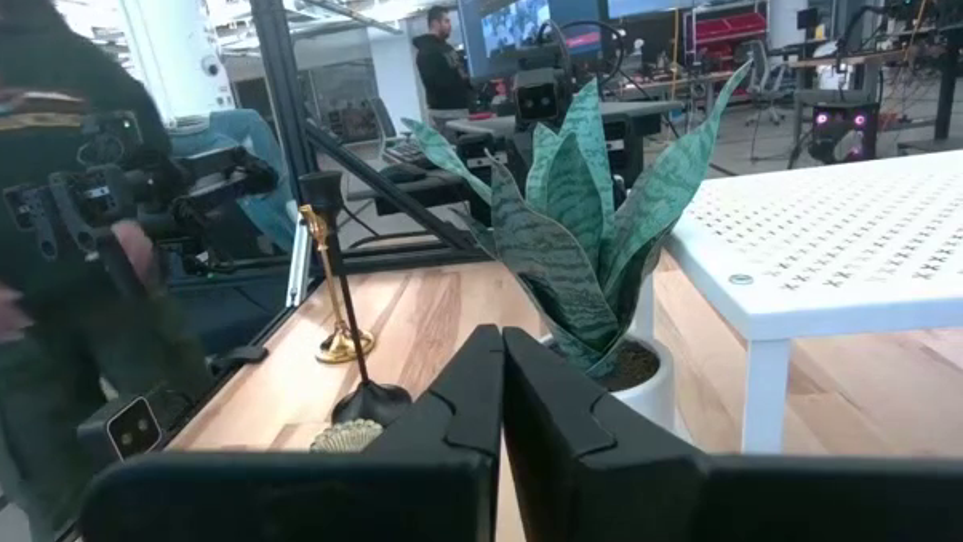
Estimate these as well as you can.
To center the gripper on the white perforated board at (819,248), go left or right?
right
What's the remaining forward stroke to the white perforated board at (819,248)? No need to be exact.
5 in
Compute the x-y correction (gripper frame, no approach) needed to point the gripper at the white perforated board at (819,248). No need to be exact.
right 6 in, then down 1 in
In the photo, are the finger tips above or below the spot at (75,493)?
above
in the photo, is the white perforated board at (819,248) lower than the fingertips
no
